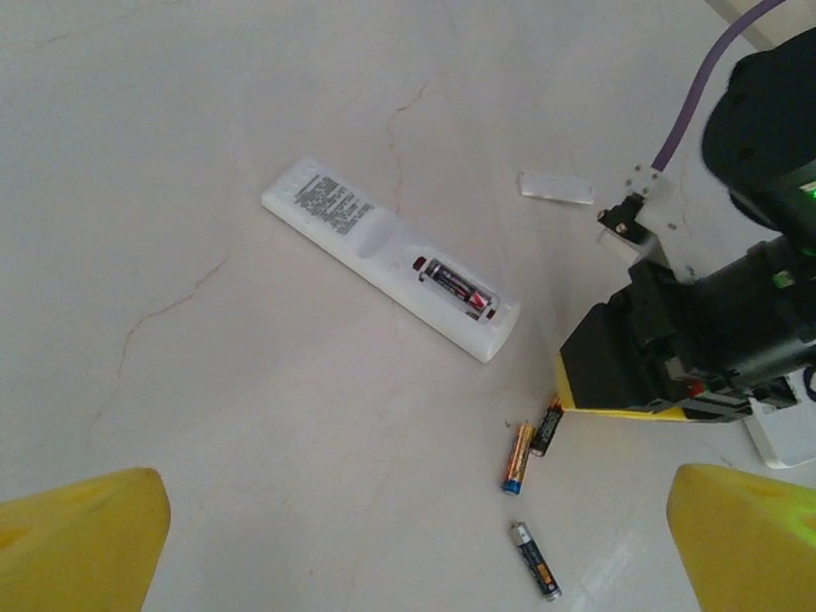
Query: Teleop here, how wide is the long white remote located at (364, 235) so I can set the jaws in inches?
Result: 1.8 inches
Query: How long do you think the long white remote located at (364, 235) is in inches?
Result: 7.0 inches
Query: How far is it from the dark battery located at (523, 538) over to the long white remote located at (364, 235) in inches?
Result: 8.0 inches
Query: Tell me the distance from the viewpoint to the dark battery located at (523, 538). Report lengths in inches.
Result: 11.0 inches
